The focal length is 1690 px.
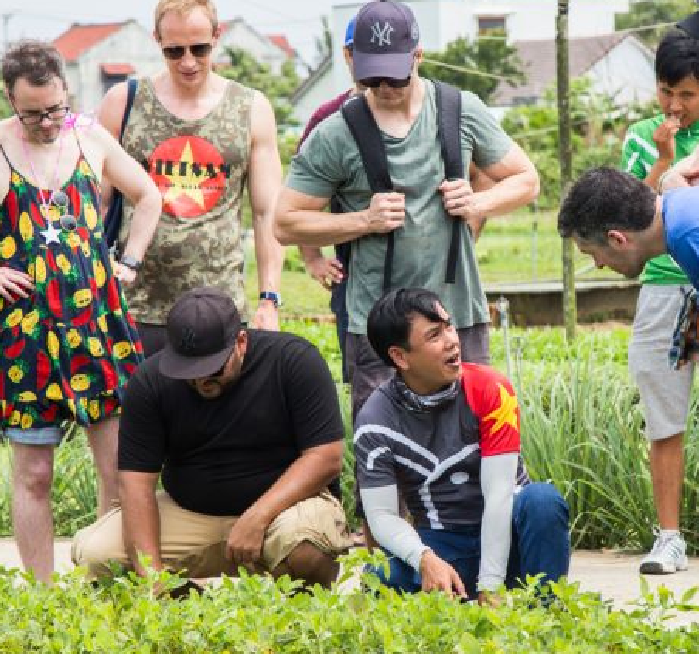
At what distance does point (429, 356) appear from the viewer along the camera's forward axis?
5259 mm

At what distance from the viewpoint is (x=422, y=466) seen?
5.47 meters

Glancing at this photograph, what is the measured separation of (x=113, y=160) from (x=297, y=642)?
7.99 ft

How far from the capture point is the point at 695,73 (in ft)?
21.1

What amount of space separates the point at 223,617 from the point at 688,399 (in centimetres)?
273

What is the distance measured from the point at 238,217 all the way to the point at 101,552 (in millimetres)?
1497

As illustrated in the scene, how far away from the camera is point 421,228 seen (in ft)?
19.6

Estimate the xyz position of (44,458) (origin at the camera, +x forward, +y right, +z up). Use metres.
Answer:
(6.20, -1.12, -0.48)

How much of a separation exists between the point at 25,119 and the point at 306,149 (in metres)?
0.99

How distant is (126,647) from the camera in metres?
4.54

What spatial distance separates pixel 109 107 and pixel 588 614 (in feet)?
10.2

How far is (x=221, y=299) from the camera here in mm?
5597

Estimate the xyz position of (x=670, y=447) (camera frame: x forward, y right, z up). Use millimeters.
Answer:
(6554, 1257, -472)

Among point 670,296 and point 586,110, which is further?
point 586,110

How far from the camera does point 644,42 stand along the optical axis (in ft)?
218

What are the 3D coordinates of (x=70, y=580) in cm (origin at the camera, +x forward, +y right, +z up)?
(511, -84, -77)

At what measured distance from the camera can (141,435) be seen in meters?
5.66

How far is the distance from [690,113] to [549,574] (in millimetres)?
2201

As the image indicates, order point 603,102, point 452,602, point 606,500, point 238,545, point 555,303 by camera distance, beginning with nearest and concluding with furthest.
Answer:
point 452,602, point 238,545, point 606,500, point 555,303, point 603,102

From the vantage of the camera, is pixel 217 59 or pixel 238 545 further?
pixel 217 59

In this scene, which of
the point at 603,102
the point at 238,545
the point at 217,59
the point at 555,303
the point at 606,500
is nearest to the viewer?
the point at 238,545

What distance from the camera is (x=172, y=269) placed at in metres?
6.48

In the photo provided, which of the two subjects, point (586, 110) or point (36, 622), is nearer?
point (36, 622)
